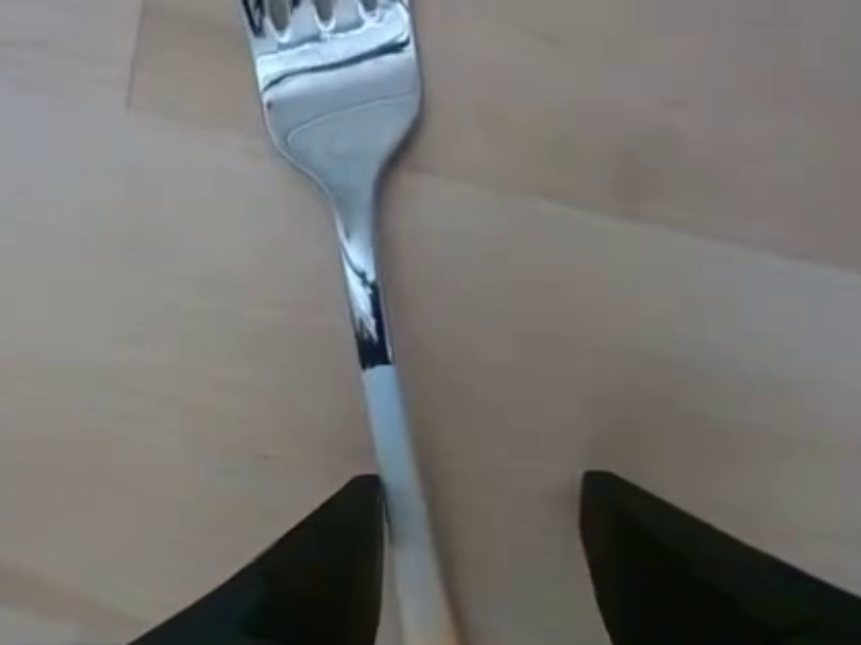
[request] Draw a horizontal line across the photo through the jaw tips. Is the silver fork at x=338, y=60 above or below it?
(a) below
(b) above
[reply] b
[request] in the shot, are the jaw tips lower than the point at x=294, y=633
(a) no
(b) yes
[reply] a
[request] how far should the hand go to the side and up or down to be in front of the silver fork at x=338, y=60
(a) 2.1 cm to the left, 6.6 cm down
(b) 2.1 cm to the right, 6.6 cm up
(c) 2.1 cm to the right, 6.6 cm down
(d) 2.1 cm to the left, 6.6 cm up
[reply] d
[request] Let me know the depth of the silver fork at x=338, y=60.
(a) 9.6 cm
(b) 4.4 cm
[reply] a
